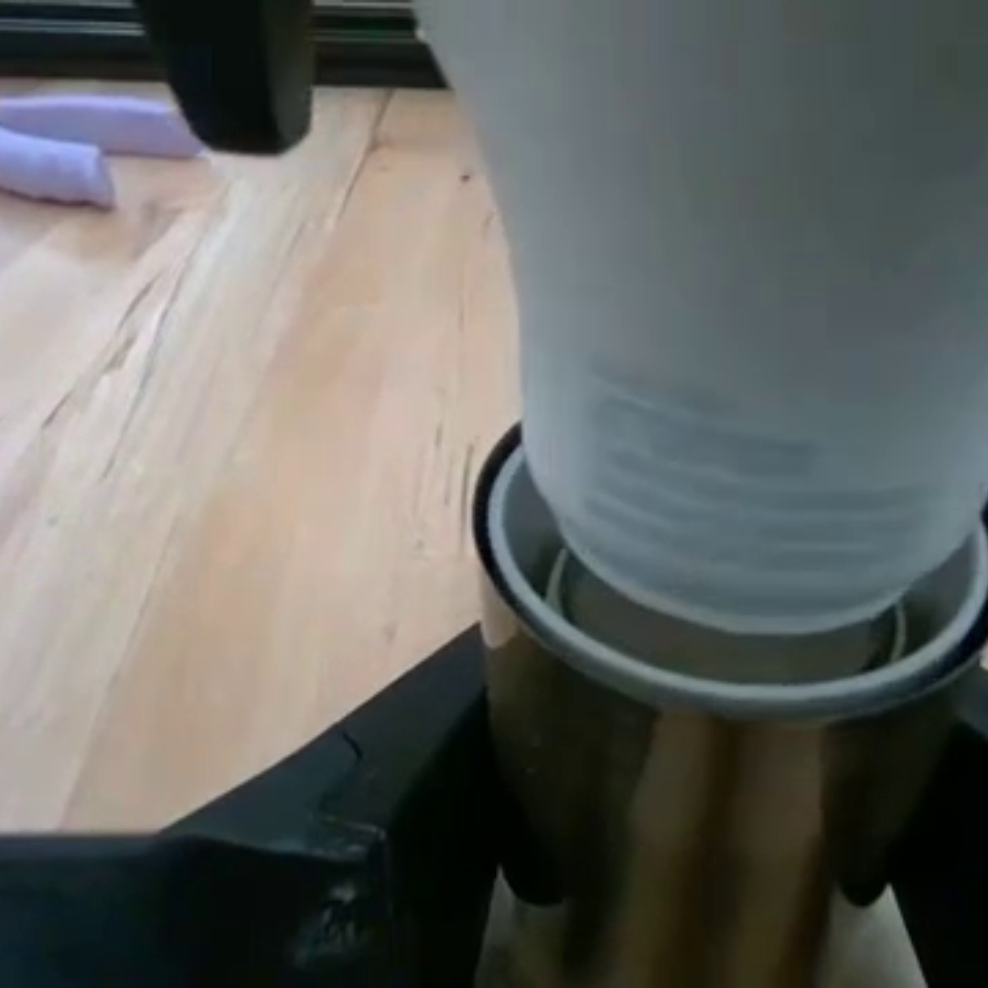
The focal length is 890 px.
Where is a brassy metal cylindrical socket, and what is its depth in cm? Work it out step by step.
Position in the image: (712, 791)
Opposite edges: (489, 710), (950, 710)
Apparent span = 950 − 489 = 461 px
Real span ≈ 3.9 cm
Distance from the camera = focal length × real span ÷ apparent span = 890 × 3.9 ÷ 461 = 7.5 cm
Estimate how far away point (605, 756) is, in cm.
7.0
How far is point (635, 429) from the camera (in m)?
0.057
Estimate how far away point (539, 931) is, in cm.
9.2
